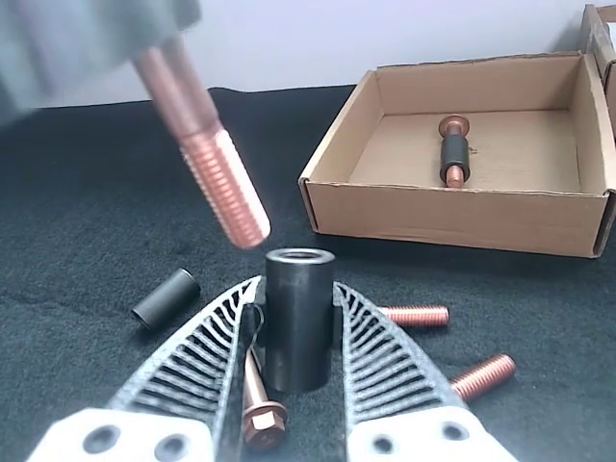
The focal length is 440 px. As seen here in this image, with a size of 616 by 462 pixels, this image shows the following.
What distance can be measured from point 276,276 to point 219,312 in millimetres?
18

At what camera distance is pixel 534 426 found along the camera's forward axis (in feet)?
0.534

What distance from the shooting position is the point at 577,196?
204 millimetres

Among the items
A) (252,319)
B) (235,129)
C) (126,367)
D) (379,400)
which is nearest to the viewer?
(379,400)

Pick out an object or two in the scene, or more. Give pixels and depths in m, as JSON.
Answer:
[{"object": "sleeve", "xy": [299, 319], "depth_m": 0.119}]

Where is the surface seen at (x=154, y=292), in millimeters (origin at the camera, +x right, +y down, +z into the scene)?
(-89, 40, 260)

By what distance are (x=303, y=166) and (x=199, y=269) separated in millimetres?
121

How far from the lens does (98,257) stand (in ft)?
1.079

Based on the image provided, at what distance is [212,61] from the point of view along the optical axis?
508 mm

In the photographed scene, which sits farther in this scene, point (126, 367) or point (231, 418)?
point (126, 367)

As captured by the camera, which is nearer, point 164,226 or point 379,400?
point 379,400

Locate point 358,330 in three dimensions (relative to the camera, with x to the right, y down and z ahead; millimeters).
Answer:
(13, 27, 110)

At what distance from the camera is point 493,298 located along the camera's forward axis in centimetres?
20.9

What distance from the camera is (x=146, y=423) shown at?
0.076 meters

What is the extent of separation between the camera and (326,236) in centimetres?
27.8

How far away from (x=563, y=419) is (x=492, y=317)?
1.99 inches

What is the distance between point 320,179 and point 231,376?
0.621 feet

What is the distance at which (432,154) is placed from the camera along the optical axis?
1.051 feet
